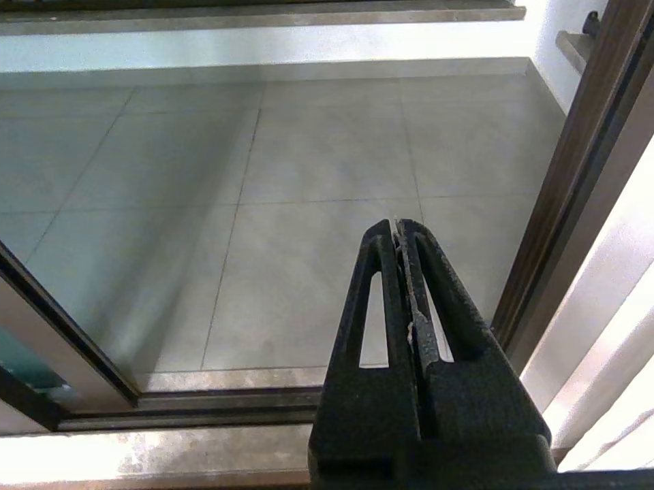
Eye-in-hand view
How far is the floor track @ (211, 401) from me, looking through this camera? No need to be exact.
1.0 metres
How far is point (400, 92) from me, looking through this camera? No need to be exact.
1.7 metres
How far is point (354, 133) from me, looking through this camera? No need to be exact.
1.6 metres
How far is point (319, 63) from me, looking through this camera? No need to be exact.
1.9 metres
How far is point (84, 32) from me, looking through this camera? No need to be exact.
1.9 metres
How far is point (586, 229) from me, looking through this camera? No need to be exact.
0.5 metres
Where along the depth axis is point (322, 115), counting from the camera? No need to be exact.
1.7 metres
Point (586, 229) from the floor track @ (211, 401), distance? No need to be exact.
0.8 metres
